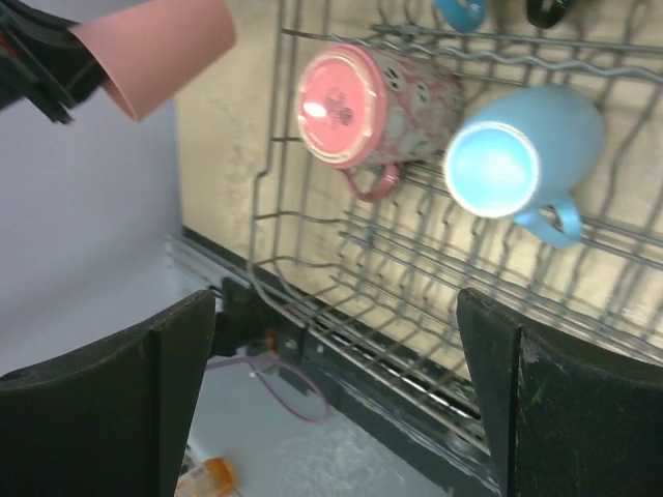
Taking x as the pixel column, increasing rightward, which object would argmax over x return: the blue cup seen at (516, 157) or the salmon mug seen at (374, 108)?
The blue cup.
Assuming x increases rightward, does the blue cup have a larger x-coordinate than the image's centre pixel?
Yes.
